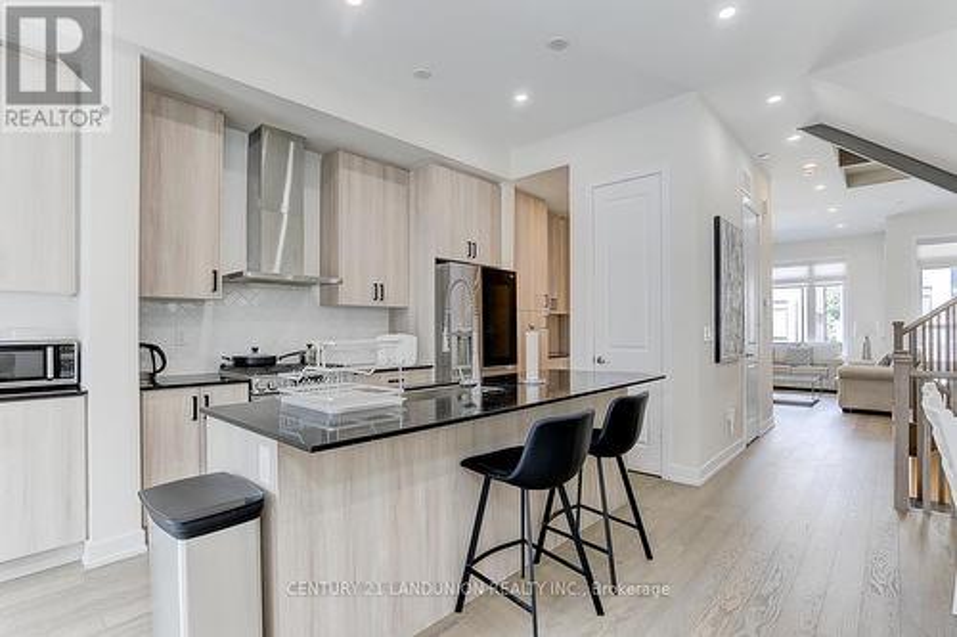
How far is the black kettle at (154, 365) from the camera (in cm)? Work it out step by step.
Endpoints: (148, 342), (155, 384)
True size ≈ 28.5 cm
Size in pixels = √((155 - 148)² + (384 - 342)²) = 43 px
Focal length ≈ 490 px
Distance from the camera = focal length · true size / size in pixels = 490 · 28.5 / 43 = 324.8 cm
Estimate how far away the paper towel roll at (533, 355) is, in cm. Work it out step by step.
Endpoints: (532, 327), (532, 383)
True size ≈ 33.2 cm
Size in pixels = 383 - 327 = 56 px
Distance from the camera = focal length · true size / size in pixels = 490 · 33.2 / 56 = 290.5 cm
